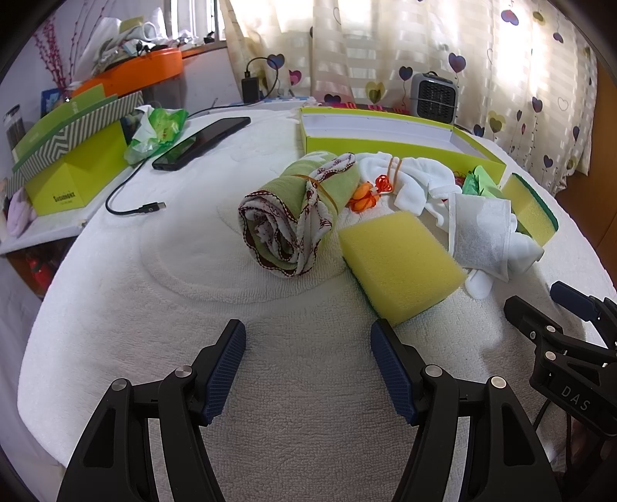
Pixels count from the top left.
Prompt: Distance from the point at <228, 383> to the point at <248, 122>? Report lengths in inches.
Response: about 14.6 in

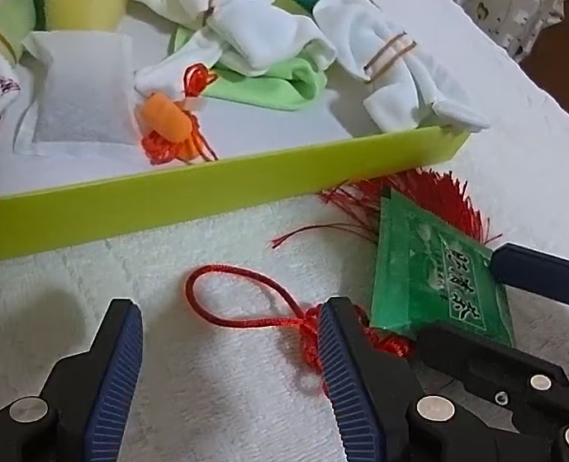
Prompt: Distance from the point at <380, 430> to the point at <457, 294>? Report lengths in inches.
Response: about 4.9 in

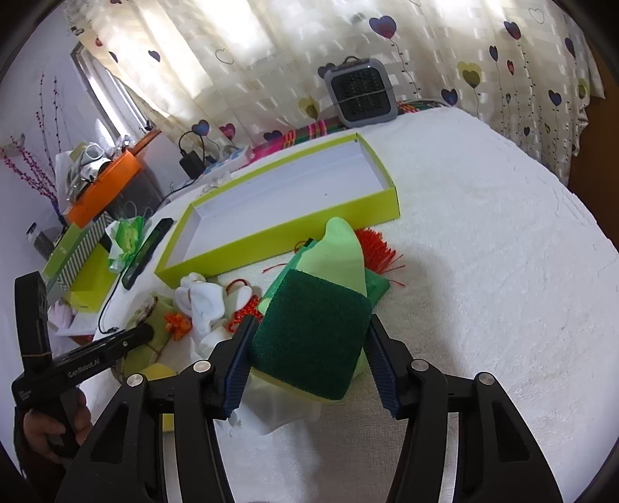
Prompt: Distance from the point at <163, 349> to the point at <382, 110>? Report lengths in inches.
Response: about 19.4 in

